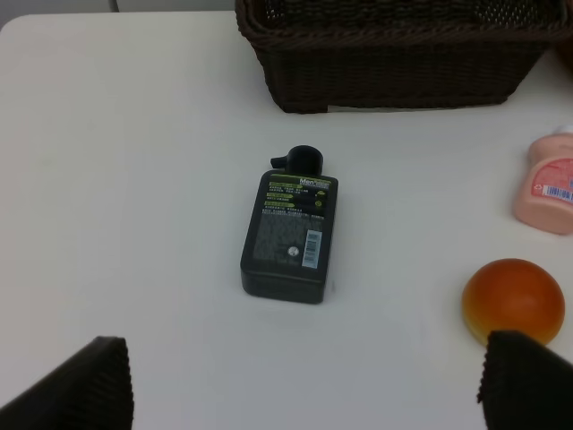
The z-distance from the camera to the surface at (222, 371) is 36.7 cm.
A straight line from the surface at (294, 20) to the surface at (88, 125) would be 23.7 cm long.
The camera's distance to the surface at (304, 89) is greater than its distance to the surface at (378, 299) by 8.3 cm.
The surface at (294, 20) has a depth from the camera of 57.5 cm.
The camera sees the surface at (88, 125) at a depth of 50.6 cm.
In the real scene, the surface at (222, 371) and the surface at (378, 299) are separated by 12.4 cm, point to point.
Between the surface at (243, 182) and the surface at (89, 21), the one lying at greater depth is the surface at (89, 21).
